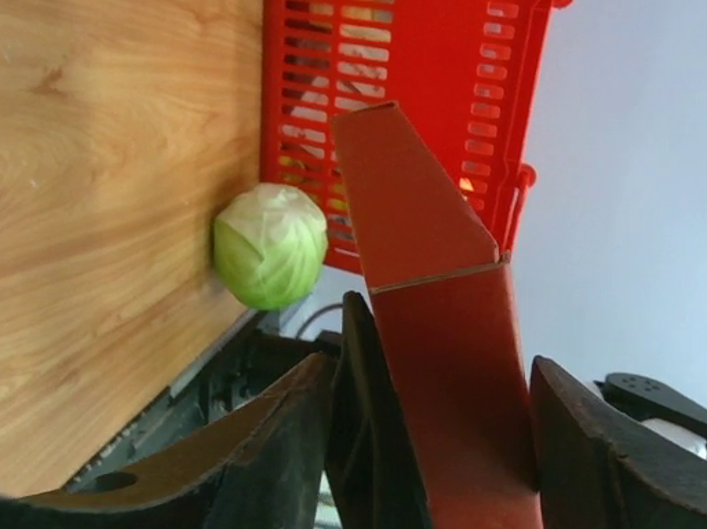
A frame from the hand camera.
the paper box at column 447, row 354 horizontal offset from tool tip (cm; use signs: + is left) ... -0.4
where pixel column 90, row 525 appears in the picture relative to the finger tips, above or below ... below
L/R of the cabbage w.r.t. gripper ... left
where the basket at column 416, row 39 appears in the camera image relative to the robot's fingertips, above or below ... above
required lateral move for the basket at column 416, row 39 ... left
